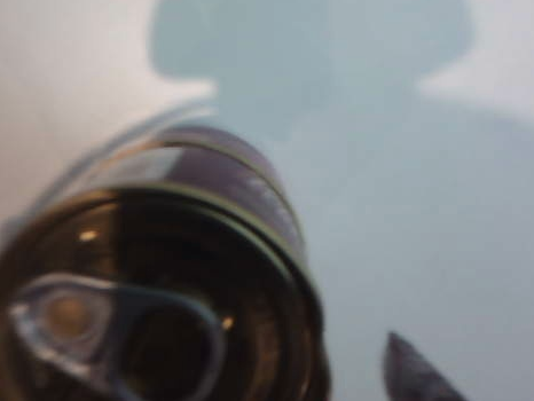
**Question:** I'm teleoperating. How do I nudge the gripper in its own frame to get to the pull-tab lid at (110, 335) in inches?
**Answer:** Left by 0.3 inches, then up by 0.6 inches, then back by 0.4 inches

